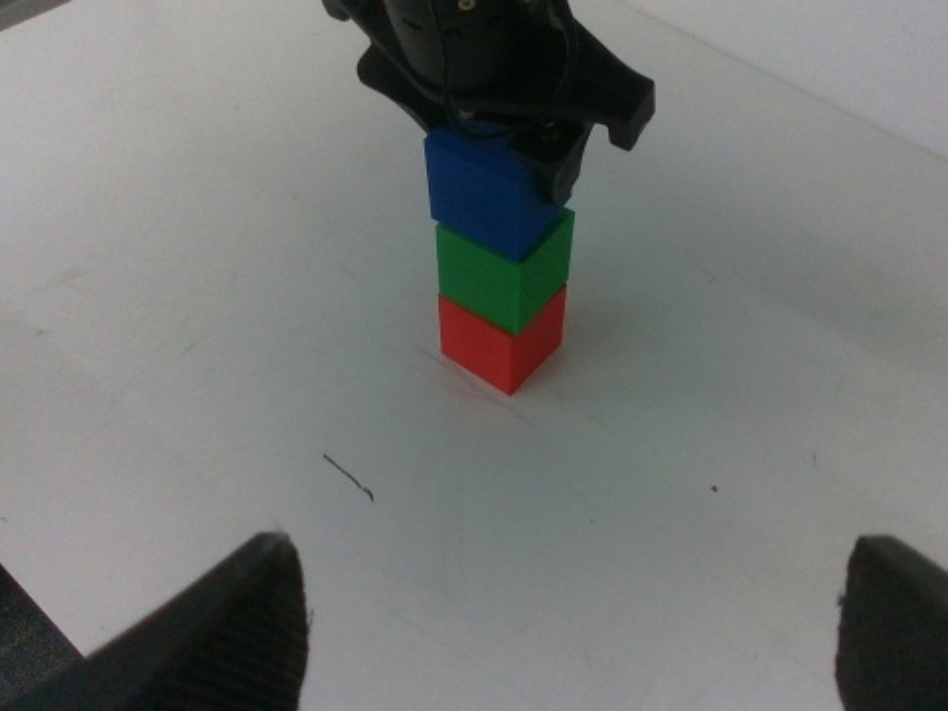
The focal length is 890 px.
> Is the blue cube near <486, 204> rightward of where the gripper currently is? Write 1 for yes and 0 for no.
0
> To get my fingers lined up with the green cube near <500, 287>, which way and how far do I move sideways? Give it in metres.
0.022 metres to the left.
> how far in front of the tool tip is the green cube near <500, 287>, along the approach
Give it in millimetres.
315 millimetres.
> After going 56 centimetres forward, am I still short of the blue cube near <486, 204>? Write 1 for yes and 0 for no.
0
